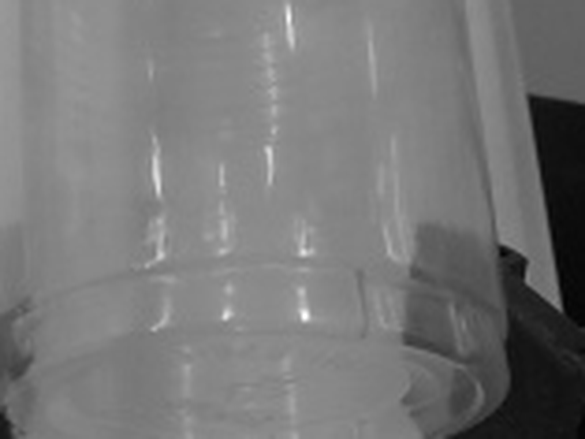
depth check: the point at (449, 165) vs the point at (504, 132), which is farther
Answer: The point at (504, 132)
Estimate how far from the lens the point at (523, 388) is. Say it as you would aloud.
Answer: Four inches
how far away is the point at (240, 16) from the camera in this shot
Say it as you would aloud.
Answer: Three inches
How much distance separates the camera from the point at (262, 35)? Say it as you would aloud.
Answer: Three inches
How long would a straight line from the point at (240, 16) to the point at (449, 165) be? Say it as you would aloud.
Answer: One inch
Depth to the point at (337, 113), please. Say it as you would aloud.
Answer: Three inches
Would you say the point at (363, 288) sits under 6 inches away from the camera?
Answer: Yep
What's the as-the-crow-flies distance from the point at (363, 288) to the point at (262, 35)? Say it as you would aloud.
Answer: One inch
